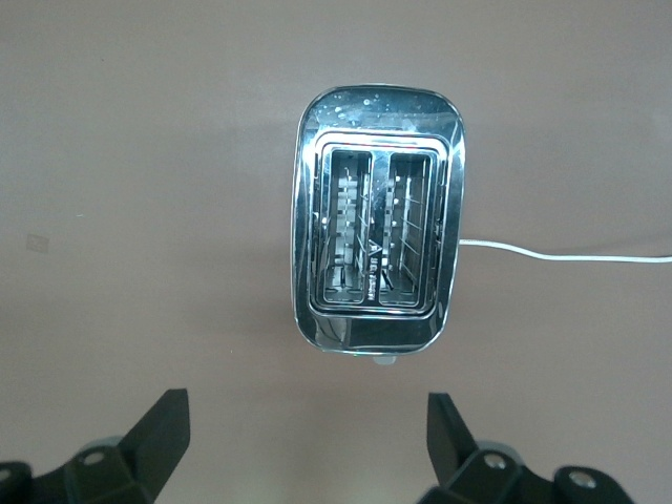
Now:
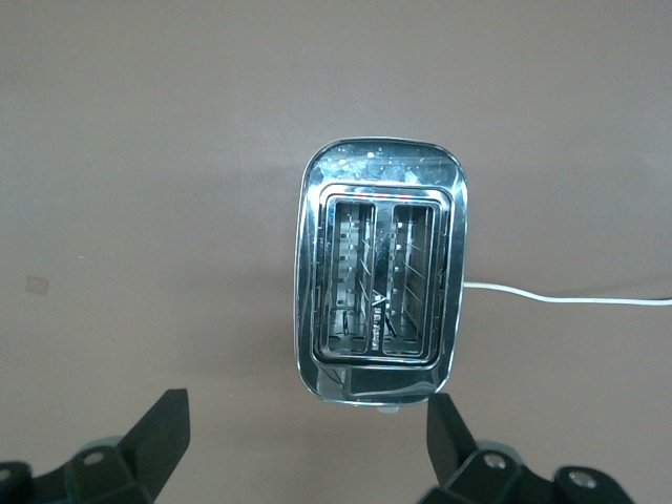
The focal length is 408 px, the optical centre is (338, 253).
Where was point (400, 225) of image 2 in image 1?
[398, 179]
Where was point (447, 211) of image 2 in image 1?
[445, 160]
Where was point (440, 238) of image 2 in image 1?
[437, 188]
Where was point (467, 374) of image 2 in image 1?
[465, 331]
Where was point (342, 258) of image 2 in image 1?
[340, 213]
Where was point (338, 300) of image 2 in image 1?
[336, 255]
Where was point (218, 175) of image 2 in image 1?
[215, 132]
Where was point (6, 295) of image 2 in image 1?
[8, 254]
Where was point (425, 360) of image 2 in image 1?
[421, 311]
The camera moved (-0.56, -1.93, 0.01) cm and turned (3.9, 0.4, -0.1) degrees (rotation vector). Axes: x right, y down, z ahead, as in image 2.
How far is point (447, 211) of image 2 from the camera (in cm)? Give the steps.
Match in image 1: (445, 160)
Lens distortion: small
Without the rotation = (445, 160) rotated by (-3.9, -0.4, 0.1) degrees = (441, 189)
Shift in y = 189 - 211 = -22 px
Pixels from centre = 189 - 253 = -64 px
Depth = (focal length * move down - pixels from centre * move ahead) / shift = (408 * (-1.93) - (-64) * 0.01) / (-22) = (-787.44 - (-0.64)) / (-22) = -786.8 / (-22) = 35.8 cm
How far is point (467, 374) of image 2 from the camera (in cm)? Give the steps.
Match in image 1: (465, 331)
Lens distortion: small
Without the rotation = (465, 331) rotated by (-3.9, -0.4, 0.1) degrees = (464, 360)
Shift in y = 360 - 374 = -14 px
Pixels from centre = 360 - 253 = 107 px
Depth = (focal length * move down - pixels from centre * move ahead) / shift = (408 * (-1.93) - 107 * 0.01) / (-14) = (-787.44 - 1.07) / (-14) = -788.51 / (-14) = 56.3 cm
